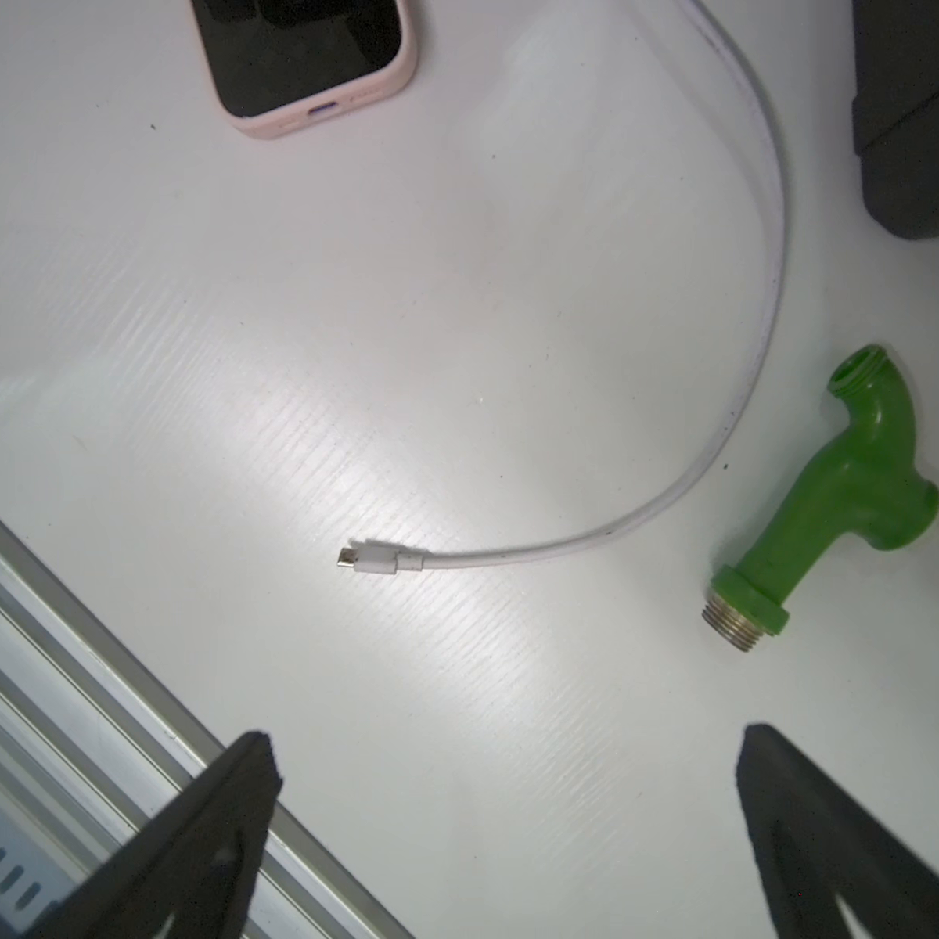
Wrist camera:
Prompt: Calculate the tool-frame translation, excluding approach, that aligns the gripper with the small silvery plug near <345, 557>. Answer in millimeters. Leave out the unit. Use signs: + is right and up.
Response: (-65, -40)

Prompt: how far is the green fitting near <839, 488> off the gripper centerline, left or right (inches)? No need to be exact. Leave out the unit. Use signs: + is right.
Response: 4

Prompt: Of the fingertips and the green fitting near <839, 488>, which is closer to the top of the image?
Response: the green fitting near <839, 488>

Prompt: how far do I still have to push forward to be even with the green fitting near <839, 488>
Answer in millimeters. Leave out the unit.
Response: 94

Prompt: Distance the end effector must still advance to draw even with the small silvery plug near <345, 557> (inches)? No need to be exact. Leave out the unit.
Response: 4

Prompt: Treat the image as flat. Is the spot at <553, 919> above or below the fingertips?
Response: below

